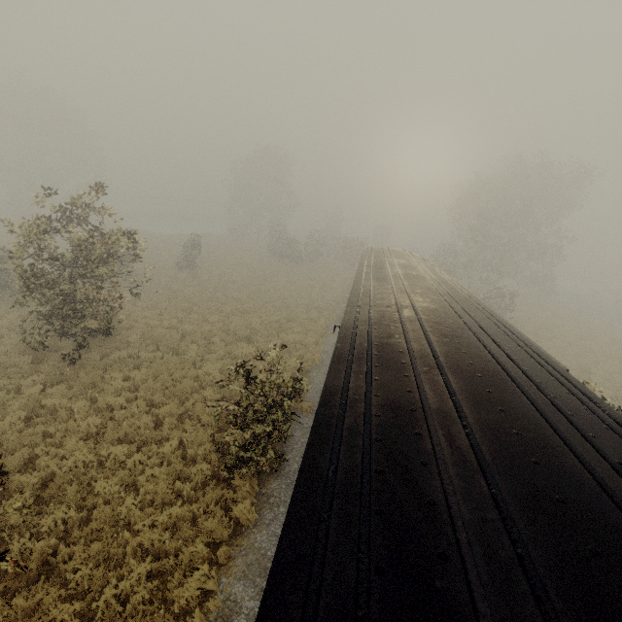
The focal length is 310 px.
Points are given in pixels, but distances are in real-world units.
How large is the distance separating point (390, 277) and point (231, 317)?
12.5 meters

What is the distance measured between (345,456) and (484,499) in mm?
948

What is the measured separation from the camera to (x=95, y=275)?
10203mm

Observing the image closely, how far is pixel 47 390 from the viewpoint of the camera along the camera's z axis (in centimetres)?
1062

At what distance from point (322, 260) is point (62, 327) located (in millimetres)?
32411

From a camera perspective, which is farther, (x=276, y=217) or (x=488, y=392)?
(x=276, y=217)

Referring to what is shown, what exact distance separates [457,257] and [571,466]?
33.6m

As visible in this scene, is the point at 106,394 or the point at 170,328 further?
the point at 170,328

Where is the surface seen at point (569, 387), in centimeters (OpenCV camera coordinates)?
(327, 97, 394)

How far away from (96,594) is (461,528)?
6.90 metres

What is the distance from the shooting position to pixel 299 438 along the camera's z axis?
961 cm

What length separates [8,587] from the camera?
211 inches

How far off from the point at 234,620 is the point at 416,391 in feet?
17.9

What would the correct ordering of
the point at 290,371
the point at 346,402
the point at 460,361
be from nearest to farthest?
the point at 346,402 < the point at 460,361 < the point at 290,371

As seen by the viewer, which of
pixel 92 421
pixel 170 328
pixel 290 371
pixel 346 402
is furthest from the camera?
pixel 170 328

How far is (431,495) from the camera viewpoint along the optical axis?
2.04 m

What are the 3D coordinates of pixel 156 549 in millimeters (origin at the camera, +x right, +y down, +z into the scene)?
(-3218, 4984, 6496)

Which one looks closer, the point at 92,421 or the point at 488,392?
the point at 488,392

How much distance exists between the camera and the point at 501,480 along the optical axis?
84.9 inches

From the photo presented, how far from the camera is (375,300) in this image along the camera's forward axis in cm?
666

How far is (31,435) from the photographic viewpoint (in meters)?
8.89

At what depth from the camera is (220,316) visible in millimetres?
19109
